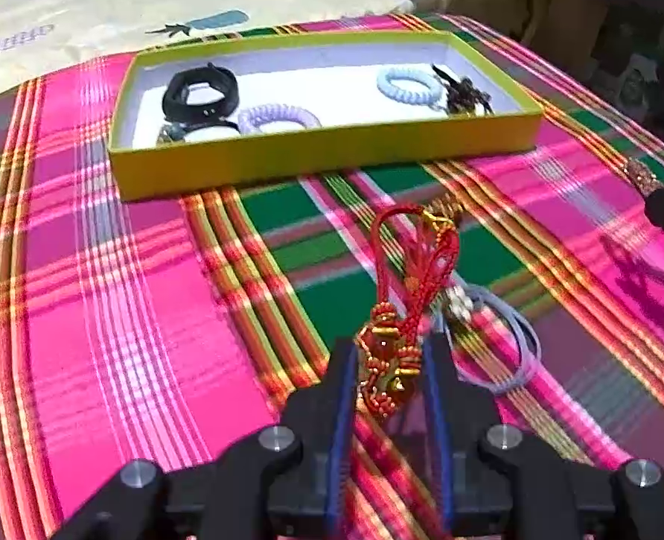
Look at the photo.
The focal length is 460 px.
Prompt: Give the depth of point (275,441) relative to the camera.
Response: approx. 82 mm

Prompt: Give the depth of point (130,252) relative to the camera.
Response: approx. 218 mm

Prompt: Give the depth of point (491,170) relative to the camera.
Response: approx. 275 mm

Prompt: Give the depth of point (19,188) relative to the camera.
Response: approx. 248 mm

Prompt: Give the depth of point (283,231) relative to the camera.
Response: approx. 232 mm

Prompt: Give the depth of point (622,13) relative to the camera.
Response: approx. 993 mm

